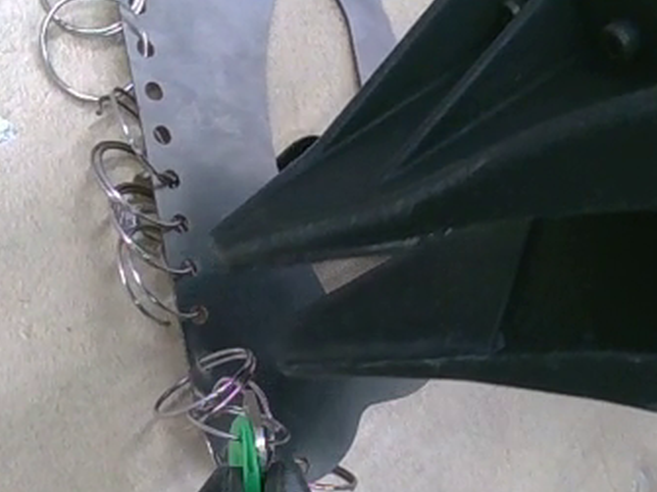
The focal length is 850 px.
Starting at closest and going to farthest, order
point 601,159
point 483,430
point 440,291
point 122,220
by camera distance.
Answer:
point 601,159 → point 440,291 → point 122,220 → point 483,430

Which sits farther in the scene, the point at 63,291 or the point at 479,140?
the point at 63,291

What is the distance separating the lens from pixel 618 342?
0.466 ft

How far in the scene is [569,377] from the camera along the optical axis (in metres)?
0.15

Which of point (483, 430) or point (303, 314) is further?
point (483, 430)

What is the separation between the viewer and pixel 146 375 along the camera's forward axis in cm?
18.2

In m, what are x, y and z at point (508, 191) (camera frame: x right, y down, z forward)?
(0.027, -0.008, 0.130)

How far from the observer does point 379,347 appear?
0.16 metres

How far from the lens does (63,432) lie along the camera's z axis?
0.17 metres

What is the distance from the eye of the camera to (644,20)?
0.441ft

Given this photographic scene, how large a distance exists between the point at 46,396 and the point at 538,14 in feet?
0.39

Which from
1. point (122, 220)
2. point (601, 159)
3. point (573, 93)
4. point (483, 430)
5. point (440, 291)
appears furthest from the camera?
point (483, 430)

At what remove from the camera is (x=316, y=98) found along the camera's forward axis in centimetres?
21.9

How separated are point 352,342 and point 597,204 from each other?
2.34 inches

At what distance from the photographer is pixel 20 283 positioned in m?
0.17

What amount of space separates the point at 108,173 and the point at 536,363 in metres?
0.10

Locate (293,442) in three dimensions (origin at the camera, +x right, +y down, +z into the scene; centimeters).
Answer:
(-0.8, 4.5, 18.8)

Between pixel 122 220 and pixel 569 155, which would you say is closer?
pixel 569 155

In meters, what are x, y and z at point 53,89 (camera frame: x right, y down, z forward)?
(-0.060, -0.034, 0.185)

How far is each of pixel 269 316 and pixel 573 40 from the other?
0.09 metres

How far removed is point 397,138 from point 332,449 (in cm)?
7.9

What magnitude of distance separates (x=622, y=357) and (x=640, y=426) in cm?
13.0

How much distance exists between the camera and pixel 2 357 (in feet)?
0.55
